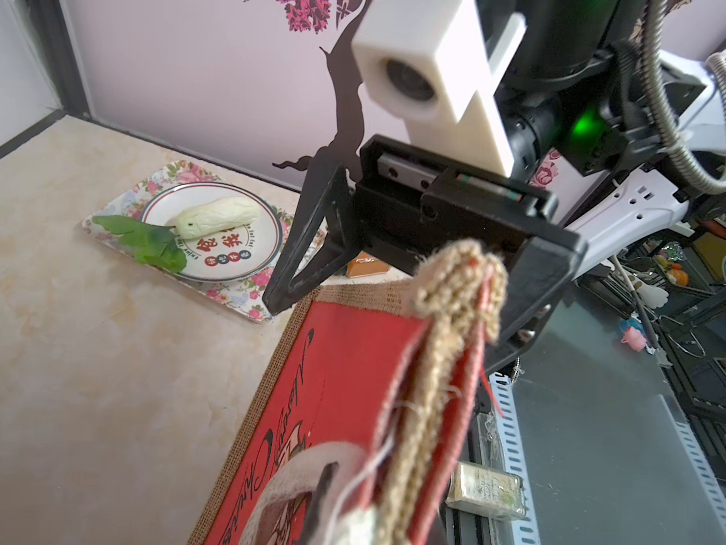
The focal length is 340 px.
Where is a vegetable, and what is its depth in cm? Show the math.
Pixel: (229, 212)
Opposite edges: (176, 228), (257, 204)
Apparent size = sqrt((257 - 176)^2 + (228 - 204)^2) = 84 px
Physical size ≈ 12.2 cm
Distance from the camera = focal length * physical size / apparent size = 340 * 12.2 / 84 = 49.4 cm
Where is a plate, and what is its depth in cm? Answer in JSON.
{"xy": [229, 254], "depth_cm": 52.0}
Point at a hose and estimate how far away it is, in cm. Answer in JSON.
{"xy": [652, 32], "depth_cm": 17.0}
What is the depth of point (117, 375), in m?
0.387
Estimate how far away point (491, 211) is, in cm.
15.2
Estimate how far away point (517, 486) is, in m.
0.407
